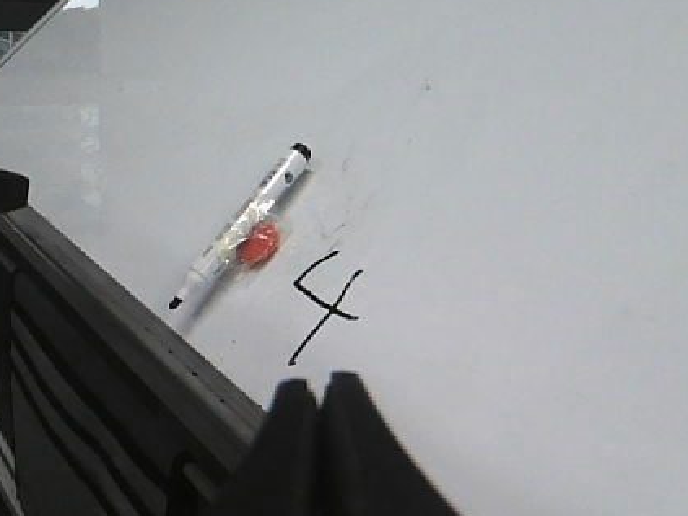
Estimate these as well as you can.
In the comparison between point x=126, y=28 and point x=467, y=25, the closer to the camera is point x=467, y=25.
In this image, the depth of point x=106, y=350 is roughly 21.9 inches.
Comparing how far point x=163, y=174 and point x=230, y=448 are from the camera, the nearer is point x=230, y=448.
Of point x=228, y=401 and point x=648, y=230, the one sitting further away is point x=228, y=401.
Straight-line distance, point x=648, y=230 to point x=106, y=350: 14.5 inches.
